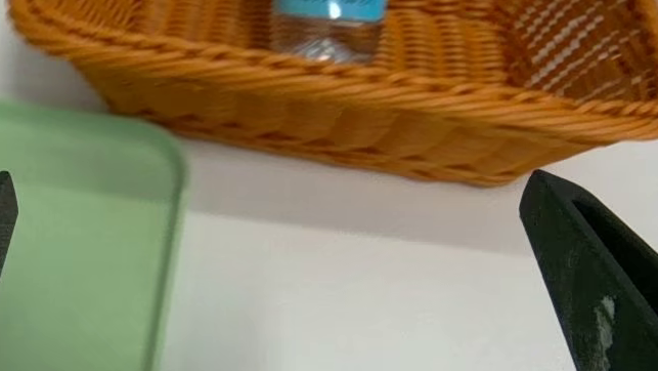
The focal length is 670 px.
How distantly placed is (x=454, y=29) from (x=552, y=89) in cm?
7.8

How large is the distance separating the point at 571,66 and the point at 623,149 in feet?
0.235

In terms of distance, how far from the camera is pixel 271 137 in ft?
1.118

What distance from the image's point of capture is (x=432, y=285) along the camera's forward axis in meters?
0.328

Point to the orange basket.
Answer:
[367, 116]

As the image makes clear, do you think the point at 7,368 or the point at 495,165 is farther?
the point at 495,165

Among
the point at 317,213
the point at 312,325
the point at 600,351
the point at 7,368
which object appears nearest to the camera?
the point at 600,351

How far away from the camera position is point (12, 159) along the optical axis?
310mm

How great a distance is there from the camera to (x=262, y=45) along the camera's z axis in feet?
1.279

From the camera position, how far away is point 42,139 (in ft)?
1.055

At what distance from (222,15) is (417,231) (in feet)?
0.565

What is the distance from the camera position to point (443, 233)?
0.348 m

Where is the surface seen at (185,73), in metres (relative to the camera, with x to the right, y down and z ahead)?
(-0.057, -0.044, 0.259)

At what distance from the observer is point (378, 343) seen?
0.301m

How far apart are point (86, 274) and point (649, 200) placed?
0.302m

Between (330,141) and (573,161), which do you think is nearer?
(330,141)

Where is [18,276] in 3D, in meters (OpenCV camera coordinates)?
(-0.138, 0.040, 0.275)

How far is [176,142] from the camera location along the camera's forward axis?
327 mm
